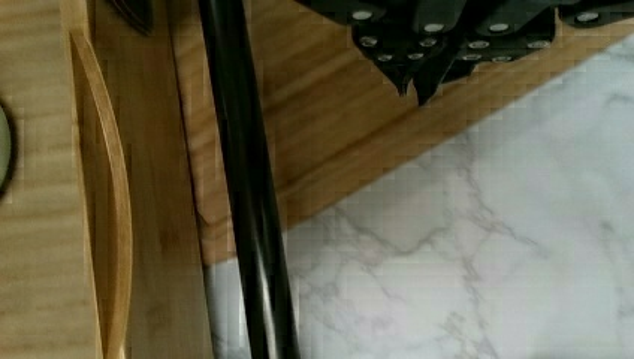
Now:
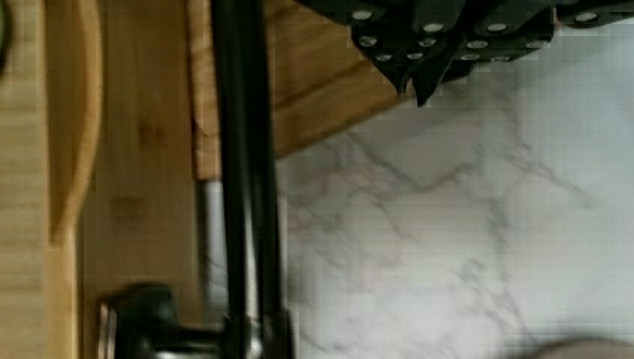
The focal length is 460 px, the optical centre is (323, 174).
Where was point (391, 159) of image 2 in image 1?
[374, 229]
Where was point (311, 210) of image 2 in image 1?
[308, 281]
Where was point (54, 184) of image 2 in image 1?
[102, 308]
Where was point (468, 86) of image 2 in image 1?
[433, 158]
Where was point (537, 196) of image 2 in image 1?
[501, 252]
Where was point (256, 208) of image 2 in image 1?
[275, 305]
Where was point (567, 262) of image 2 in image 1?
[532, 307]
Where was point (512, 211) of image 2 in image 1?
[482, 267]
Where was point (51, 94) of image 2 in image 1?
[92, 229]
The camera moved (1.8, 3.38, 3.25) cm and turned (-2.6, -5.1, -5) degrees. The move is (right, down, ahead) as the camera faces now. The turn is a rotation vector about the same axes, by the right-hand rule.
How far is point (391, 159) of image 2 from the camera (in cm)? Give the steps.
In image 1: (374, 229)
Lens distortion: small
Corrected for the turn = (374, 229) rotated by (2.6, 5.1, 5) degrees = (411, 215)
Shift in y = 215 - 159 = 56 px
Pixels from centre = 215 - 174 = 41 px
Depth = (focal length * move down - pixels from centre * move ahead) / shift = (460 * 3.38 - 41 * 3.25) / 56 = (1554.8 - 133.25) / 56 = 1421.55 / 56 = 25.4 cm
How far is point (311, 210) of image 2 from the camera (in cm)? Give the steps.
In image 1: (308, 281)
Lens distortion: small
Corrected for the turn = (308, 281) rotated by (2.6, 5.1, 5) degrees = (341, 259)
Shift in y = 259 - 210 = 49 px
Pixels from centre = 259 - 174 = 85 px
Depth = (focal length * move down - pixels from centre * move ahead) / shift = (460 * 3.38 - 85 * 3.25) / 49 = (1554.8 - 276.25) / 49 = 1278.55 / 49 = 26.1 cm
